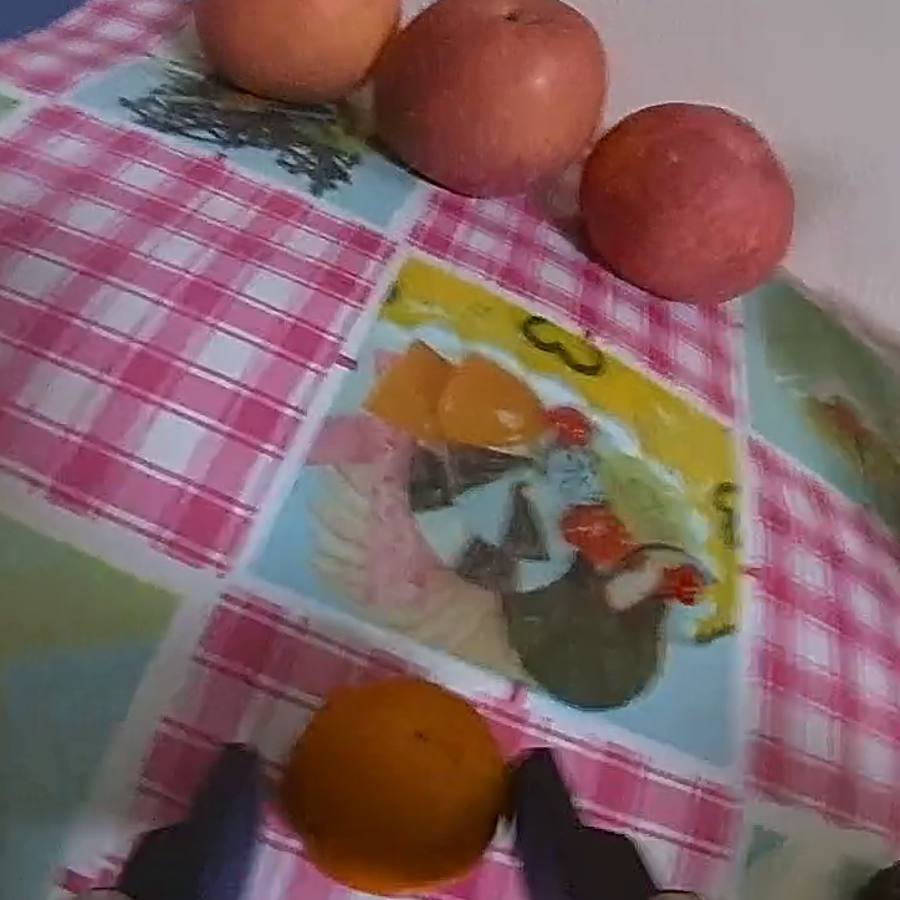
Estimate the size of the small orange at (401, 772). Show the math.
True size ≈ 3.4 cm
Opposite edges: (346, 883), (444, 689)
Apparent size = √((444 - 346)² + (883 - 689)²) = 217 px
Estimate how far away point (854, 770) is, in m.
0.17
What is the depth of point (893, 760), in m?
0.17
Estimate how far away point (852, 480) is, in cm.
23.7
